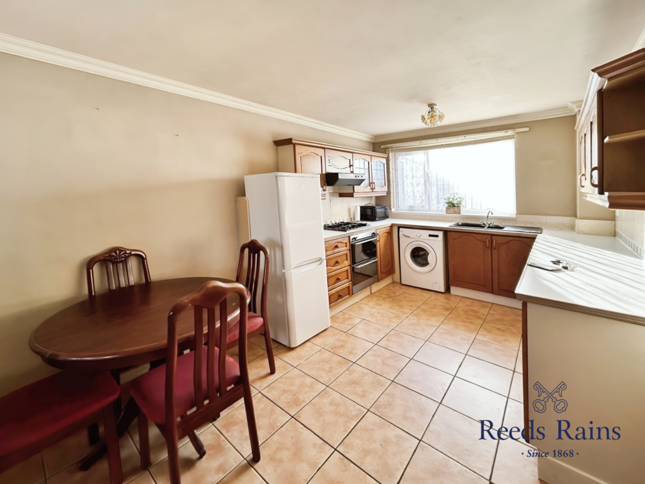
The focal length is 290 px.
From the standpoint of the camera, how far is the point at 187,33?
160 centimetres

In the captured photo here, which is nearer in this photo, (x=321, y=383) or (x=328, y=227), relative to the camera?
(x=321, y=383)

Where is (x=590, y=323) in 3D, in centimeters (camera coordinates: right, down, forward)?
(117, 36, 125)

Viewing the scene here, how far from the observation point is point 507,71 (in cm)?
224

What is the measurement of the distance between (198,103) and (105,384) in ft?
7.18

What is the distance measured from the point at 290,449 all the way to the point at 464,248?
119 inches

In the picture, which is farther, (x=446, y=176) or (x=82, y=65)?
(x=446, y=176)

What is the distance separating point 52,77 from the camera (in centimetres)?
178

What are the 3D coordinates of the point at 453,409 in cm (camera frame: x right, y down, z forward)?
(85, 109, 185)

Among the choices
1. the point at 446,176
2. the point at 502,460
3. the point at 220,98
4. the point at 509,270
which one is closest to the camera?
the point at 502,460

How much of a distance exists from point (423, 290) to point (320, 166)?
2.22 metres

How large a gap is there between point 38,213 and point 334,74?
86.1 inches

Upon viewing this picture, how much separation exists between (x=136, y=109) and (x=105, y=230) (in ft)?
3.06

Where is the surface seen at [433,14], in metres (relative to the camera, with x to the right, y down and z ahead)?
(0.58, -1.20, 1.50)

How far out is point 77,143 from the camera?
188 centimetres

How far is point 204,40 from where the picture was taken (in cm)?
167

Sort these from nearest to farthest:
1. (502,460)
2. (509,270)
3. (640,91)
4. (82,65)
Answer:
(640,91) < (502,460) < (82,65) < (509,270)

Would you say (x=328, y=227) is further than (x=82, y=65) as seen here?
Yes

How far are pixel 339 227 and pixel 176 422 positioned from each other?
113 inches

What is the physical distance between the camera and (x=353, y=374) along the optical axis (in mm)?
2254

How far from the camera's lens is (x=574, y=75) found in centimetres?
235

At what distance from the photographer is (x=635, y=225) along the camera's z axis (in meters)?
2.14

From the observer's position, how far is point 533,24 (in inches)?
63.7
